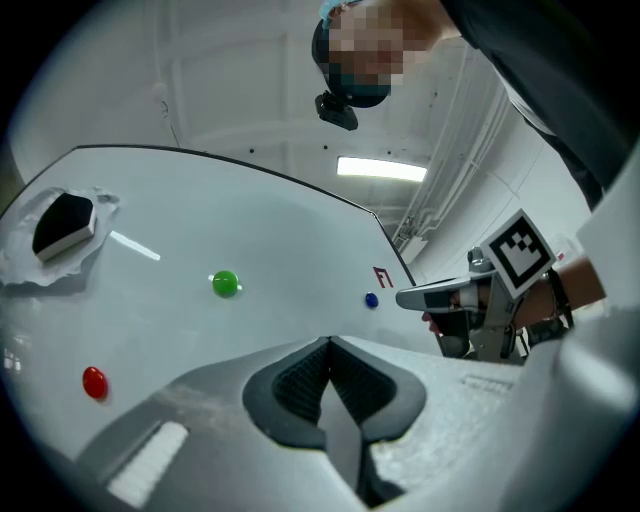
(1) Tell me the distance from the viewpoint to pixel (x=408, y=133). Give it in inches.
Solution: 70.9 inches.
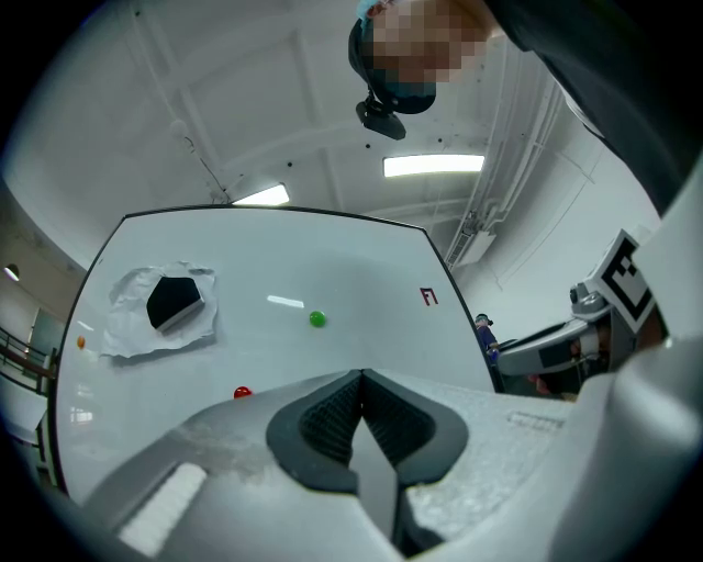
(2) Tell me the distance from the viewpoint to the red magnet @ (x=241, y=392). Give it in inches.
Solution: 8.0 inches.
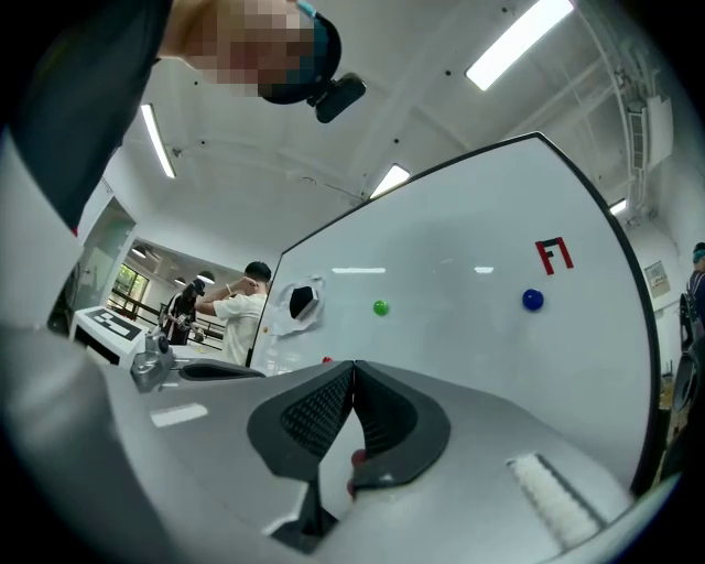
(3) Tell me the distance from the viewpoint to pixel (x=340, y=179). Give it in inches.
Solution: 101.5 inches.
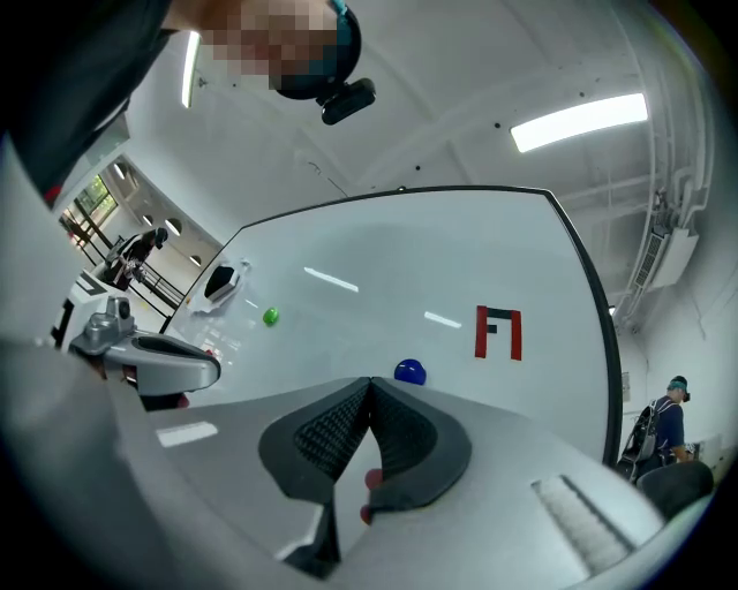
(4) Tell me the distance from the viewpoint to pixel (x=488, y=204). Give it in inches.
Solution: 10.6 inches.
